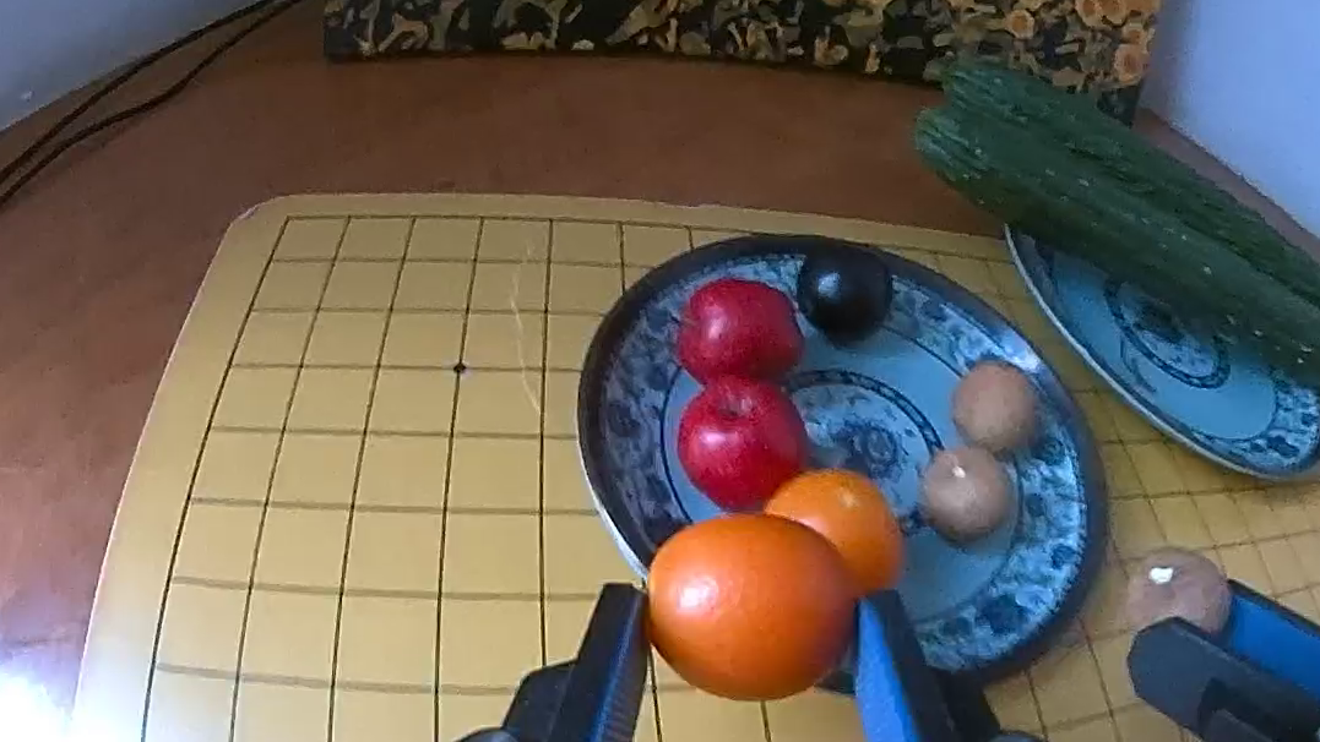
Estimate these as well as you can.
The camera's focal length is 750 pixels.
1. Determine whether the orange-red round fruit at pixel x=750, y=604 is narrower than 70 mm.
yes
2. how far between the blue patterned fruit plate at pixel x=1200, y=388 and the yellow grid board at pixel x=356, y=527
293 mm
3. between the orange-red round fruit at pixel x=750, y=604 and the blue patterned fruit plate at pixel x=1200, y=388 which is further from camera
the blue patterned fruit plate
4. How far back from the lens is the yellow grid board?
159 mm
